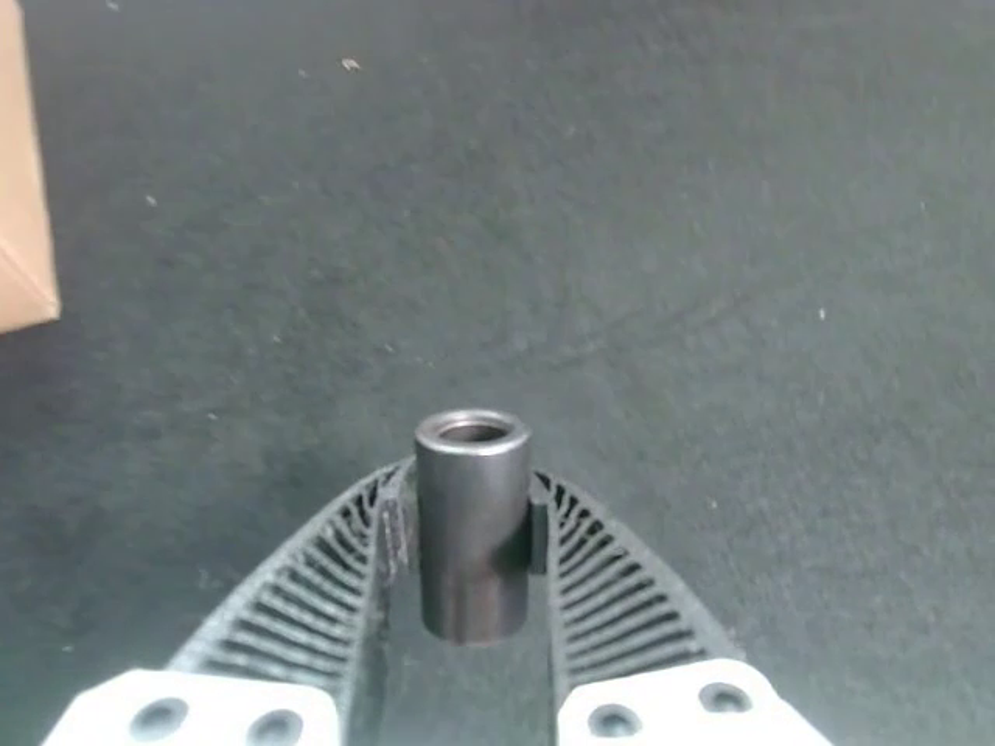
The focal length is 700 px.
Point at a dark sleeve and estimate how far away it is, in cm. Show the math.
Location: (470, 468)
Edge pixels: (471, 409), (480, 643)
Size in pixels = sqrt((480 - 471)**2 + (643 - 409)**2) = 234 px
Physical size ~ 4.1 cm
Depth = focal length * physical size / size in pixels = 700 * 4.1 / 234 = 12.3 cm
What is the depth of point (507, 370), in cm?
20.4
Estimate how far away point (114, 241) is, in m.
0.223
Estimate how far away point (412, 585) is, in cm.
17.1
